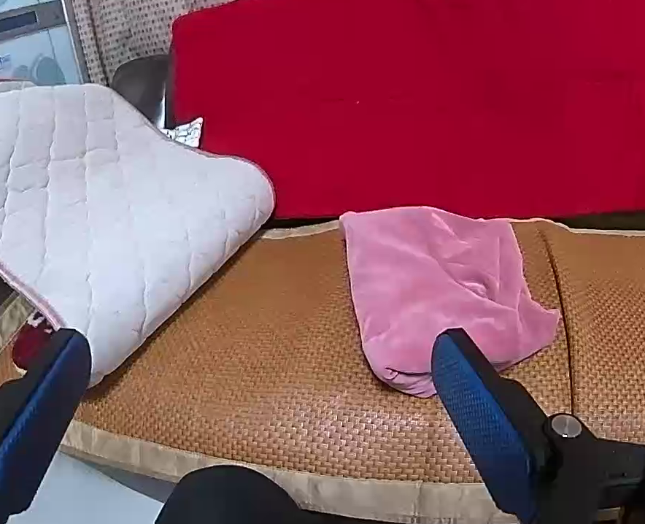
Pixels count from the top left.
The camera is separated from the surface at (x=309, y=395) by 553 mm.
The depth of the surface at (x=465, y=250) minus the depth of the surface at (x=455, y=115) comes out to -315 mm.
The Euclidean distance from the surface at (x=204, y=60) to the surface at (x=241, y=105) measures 192 mm.
